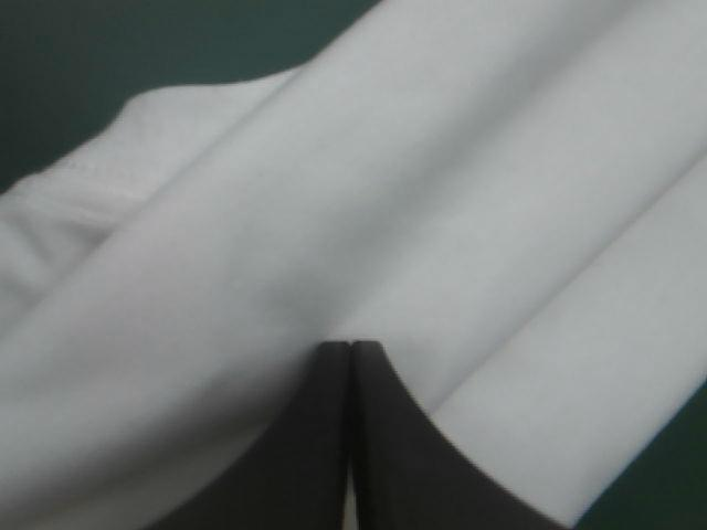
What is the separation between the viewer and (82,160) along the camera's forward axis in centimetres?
11.0

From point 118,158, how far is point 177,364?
0.044 meters

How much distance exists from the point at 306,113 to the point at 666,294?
0.103 metres

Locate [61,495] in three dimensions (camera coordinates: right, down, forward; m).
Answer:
(-0.056, 0.050, 0.108)

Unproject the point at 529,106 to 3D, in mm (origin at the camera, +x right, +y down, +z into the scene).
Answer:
(43, -31, 130)

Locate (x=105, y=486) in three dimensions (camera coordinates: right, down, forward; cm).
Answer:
(-4.9, 5.0, 11.1)

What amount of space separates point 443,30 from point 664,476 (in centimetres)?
13.0

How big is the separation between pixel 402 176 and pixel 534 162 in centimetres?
3.4

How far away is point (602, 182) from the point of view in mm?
133

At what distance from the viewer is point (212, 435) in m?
0.116

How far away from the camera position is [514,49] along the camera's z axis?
126 mm

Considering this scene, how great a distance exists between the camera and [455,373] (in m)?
0.125

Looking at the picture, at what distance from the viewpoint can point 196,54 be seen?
0.115m

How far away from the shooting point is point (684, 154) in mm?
139

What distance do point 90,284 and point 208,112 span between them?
1.67 inches

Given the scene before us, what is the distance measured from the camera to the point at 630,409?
140mm

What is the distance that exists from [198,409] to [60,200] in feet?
0.164

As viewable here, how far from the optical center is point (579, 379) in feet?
0.449
